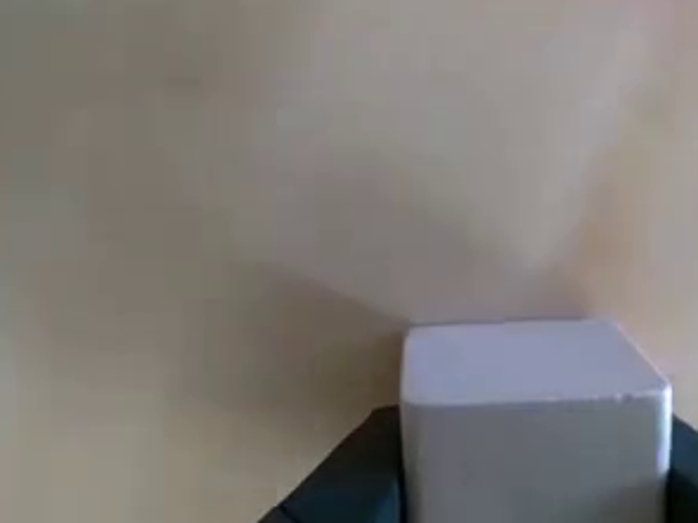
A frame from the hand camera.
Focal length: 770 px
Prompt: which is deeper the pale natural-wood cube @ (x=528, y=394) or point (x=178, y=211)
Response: Point (x=178, y=211).

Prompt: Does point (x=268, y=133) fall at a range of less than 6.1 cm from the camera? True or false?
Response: False.

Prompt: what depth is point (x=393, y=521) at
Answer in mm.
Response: 80 mm.

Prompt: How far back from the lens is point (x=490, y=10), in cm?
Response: 9.7 cm.

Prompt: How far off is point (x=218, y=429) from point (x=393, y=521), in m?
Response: 0.037 m.

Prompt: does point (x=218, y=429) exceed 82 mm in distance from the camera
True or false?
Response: True.

